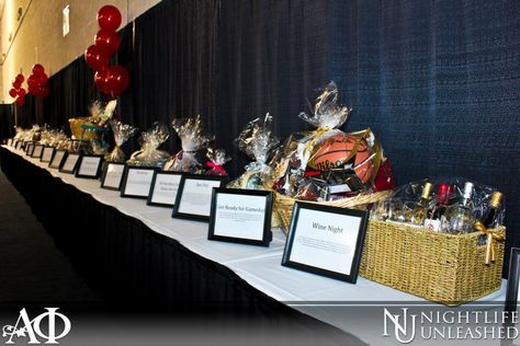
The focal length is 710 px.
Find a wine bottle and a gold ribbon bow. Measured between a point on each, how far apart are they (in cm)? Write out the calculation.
Wine bottle: at (461, 212), depth ≈ 225.5 cm
Gold ribbon bow: at (490, 240), depth ≈ 222.5 cm
Offset in the image plane ≈ 11.9 cm
Depth offset = 225.5 - 222.5 = 3.0 cm
Total distance = √(offset in the image plane² + depth offset²) = √(11.9² + 3.0²) = 12.3 cm
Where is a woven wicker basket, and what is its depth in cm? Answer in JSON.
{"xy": [430, 263], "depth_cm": 223.7}
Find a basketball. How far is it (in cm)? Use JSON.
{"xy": [343, 156], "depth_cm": 276.2}
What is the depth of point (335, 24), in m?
3.537
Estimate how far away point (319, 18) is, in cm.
369.9
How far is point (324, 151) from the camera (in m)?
2.808
